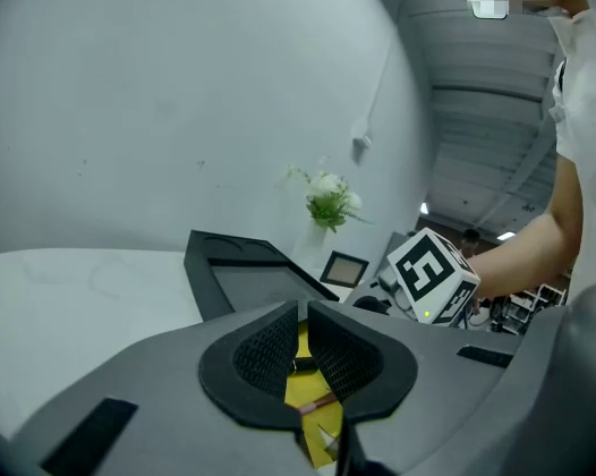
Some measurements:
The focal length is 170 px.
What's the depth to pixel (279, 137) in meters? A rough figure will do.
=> 0.42 m.
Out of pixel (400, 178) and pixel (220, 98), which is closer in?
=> Pixel (220, 98).
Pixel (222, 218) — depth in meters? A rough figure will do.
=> 0.42 m.
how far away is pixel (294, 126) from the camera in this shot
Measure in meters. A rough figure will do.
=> 0.43 m.
